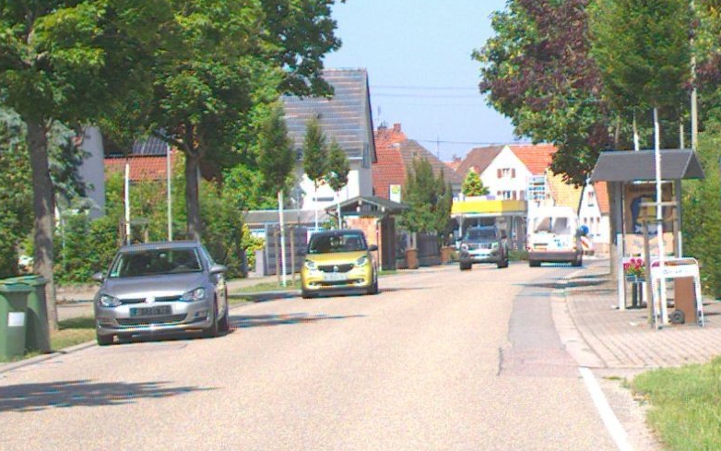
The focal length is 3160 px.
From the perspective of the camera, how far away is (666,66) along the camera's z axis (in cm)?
4592

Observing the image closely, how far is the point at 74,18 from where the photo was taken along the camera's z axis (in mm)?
50274

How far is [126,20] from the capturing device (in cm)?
4768

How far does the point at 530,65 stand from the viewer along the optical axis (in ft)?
250

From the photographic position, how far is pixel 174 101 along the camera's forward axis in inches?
2423

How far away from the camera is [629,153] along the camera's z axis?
65.5 metres

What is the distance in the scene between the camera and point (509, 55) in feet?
251

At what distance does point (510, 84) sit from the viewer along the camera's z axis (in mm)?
65835

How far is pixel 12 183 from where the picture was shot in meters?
71.3

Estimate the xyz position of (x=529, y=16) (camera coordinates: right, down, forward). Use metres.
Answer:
(4.13, -5.07, 77.12)

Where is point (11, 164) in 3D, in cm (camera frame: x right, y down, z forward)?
(-795, -138, 7238)
